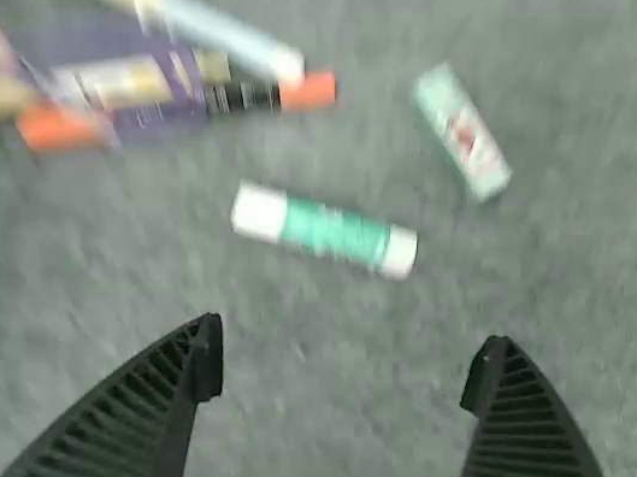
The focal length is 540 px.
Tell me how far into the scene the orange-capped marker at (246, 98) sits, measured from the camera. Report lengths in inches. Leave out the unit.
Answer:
9.7
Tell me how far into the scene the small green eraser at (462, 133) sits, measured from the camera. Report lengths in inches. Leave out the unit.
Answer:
9.4
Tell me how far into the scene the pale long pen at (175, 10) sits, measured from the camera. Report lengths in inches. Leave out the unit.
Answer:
9.5
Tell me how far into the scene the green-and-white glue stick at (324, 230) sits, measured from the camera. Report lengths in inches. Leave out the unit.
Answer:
9.3
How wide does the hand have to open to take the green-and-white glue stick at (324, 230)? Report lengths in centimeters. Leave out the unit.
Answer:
2.3
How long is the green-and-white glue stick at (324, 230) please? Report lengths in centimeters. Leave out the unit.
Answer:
8.2
